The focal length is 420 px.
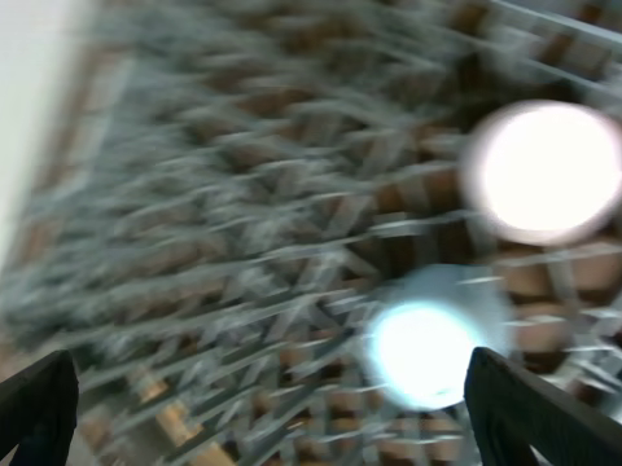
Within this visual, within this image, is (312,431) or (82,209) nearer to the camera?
(312,431)

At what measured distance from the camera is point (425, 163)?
0.304 metres

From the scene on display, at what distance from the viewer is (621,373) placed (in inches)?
10.25

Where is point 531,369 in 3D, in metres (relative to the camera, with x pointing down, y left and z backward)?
(0.089, -0.143, -0.285)

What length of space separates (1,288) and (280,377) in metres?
0.315

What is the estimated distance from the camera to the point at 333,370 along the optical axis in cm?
34.3

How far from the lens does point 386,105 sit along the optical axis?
1.028 ft

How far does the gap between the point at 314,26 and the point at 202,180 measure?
0.545ft

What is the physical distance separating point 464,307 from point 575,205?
4.36 inches

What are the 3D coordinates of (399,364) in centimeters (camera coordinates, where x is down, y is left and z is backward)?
(6.8, -4.5, -22.2)

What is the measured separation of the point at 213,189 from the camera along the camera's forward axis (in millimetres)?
386

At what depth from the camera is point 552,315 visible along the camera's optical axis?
0.278 metres

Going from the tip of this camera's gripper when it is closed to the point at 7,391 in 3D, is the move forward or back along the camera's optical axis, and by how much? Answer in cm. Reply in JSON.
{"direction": "back", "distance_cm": 2.7}

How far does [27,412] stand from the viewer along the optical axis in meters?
0.072

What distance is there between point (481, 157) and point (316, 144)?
0.123 metres

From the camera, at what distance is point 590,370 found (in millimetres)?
268

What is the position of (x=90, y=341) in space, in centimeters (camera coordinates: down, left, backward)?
(12.5, 25.5, -46.4)

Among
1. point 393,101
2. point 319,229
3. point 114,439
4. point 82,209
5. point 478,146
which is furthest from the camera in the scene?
point 82,209

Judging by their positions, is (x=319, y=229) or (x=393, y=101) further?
(x=319, y=229)

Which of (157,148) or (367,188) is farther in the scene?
(157,148)

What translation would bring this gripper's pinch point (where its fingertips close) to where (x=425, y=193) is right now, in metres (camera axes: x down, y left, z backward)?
(-0.063, -0.089, -0.214)

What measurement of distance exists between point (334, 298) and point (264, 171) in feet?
0.402

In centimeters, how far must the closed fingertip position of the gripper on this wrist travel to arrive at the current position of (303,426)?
29.4

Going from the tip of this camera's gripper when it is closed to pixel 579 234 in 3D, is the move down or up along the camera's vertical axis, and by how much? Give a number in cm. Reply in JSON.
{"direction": "up", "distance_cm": 3.3}

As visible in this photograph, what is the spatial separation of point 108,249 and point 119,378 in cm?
14.2

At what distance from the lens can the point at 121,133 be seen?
0.415 m

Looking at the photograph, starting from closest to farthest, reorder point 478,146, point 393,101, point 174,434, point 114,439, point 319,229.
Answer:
point 478,146, point 393,101, point 319,229, point 114,439, point 174,434
